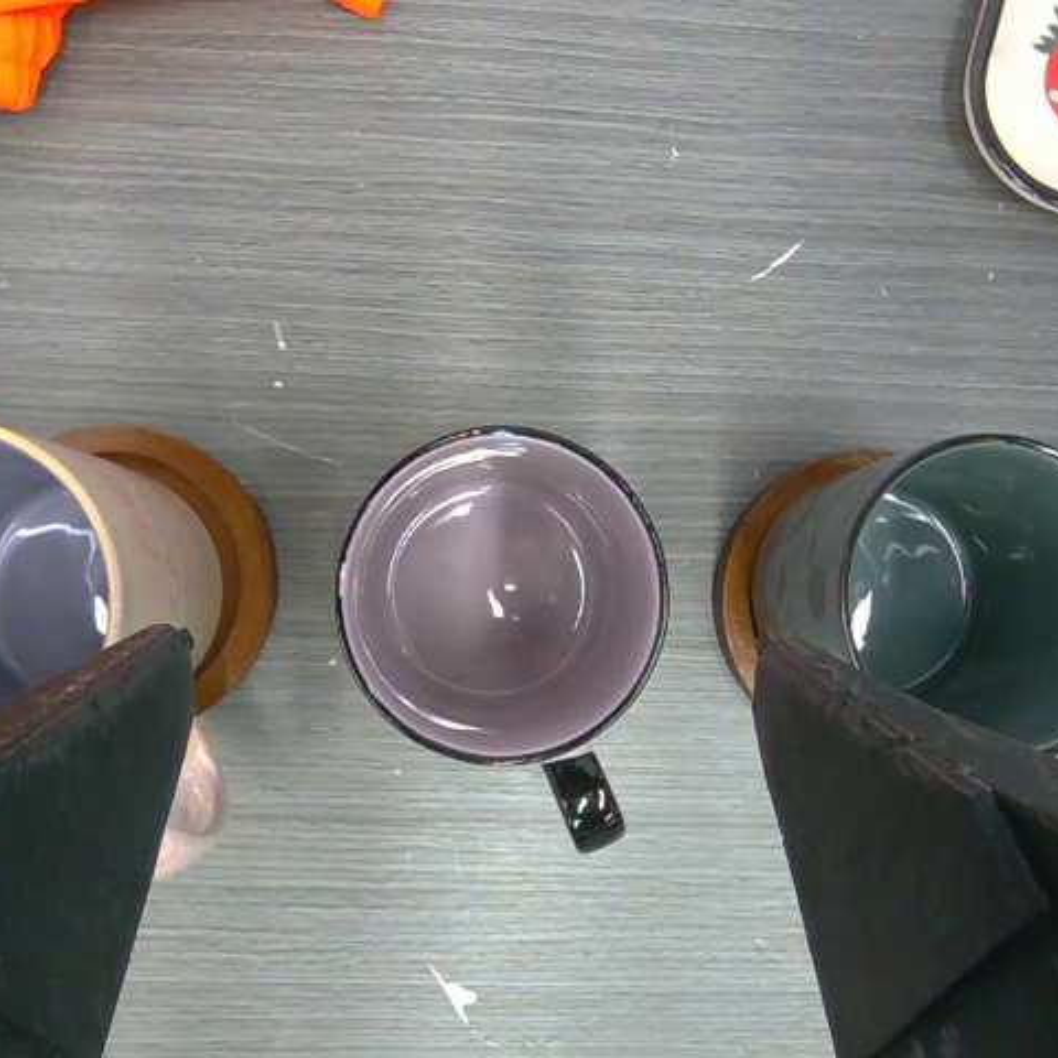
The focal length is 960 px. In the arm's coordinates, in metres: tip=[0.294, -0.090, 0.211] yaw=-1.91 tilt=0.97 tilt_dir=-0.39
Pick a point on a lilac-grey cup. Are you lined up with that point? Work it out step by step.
Lilac-grey cup: at (503, 585)
Going straight down, the gripper lands at: (440, 635)
Offset right in the image ~ 0.022 m
Offset up in the image ~ 0.018 m
Image right, in the arm's axes = (cos(yaw), sin(yaw)) = (cos(-1.91), sin(-1.91)) = (-0.333, -0.943)
Image up, in the arm's axes = (-sin(yaw), cos(yaw)) = (0.943, -0.333)
Move = offset right * image right + offset up * image up = 0.022 * (-0.333, -0.943) + 0.018 * (0.943, -0.333) = (0.010, -0.027) m
Target = tip + move = (0.294, -0.090) + (0.010, -0.027) = (0.304, -0.117) m
Distance to move = sqrt(0.010**2 + (-0.027)**2) = 0.029 m
Lined up (within 0.02 m)? 0.029 >= 0.02, so no
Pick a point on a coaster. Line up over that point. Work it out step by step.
Coaster: at (250, 583)
Going straight down, the gripper lands at: (440, 635)
Offset right in the image ~ -0.066 m
Offset up in the image ~ 0.018 m
Image right, in the arm's axes = (cos(yaw), sin(yaw)) = (cos(-1.91), sin(-1.91)) = (-0.333, -0.943)
Image up, in the arm's axes = (-sin(yaw), cos(yaw)) = (0.943, -0.333)
Move = offset right * image right + offset up * image up = -0.066 * (-0.333, -0.943) + 0.018 * (0.943, -0.333) = (0.039, 0.056) m
Target = tip + move = (0.294, -0.090) + (0.039, 0.056) = (0.333, -0.034) m
Distance to move = sqrt(0.039**2 + 0.056**2) = 0.068 m
Lined up already (within 0.02 m)? 0.068 >= 0.02, so no
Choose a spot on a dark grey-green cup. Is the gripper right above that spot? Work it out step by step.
Dark grey-green cup: at (951, 567)
Going straight down, the gripper lands at: (440, 635)
Offset right in the image ~ 0.186 m
Offset up in the image ~ 0.024 m
Image right, in the arm's axes = (cos(yaw), sin(yaw)) = (cos(-1.91), sin(-1.91)) = (-0.333, -0.943)
Image up, in the arm's axes = (-sin(yaw), cos(yaw)) = (0.943, -0.333)
Move = offset right * image right + offset up * image up = 0.186 * (-0.333, -0.943) + 0.024 * (0.943, -0.333) = (-0.039, -0.183) m
Target = tip + move = (0.294, -0.090) + (-0.039, -0.183) = (0.255, -0.273) m
Distance to move = sqrt((-0.039)**2 + (-0.183)**2) = 0.187 m
Lined up (within 0.02 m)? 0.187 >= 0.02, so no
